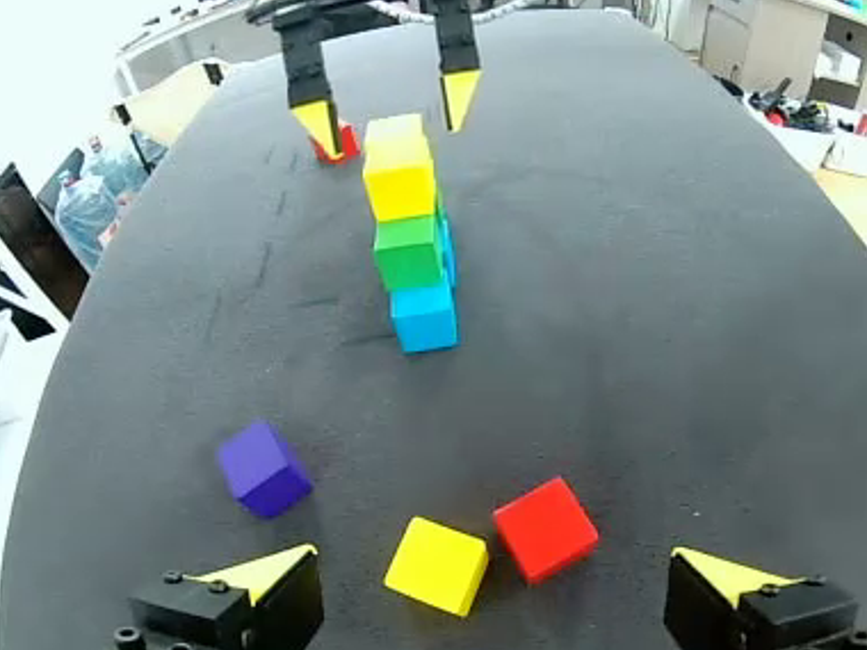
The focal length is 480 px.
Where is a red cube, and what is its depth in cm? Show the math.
Position in the image: (544, 527)
Edges: (509, 551), (582, 509)
Size in pixels = √((582 - 509)² + (551 - 509)²) = 84 px
True size ≈ 3.3 cm
Distance = focal length × true size / size in pixels = 480 × 3.3 / 84 = 18.9 cm
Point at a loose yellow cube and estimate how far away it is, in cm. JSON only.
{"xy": [436, 564], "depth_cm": 17.2}
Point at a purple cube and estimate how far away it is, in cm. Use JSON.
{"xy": [263, 470], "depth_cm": 19.6}
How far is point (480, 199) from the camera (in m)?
0.33
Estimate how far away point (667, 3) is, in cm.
188.9
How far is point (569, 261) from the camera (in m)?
0.29
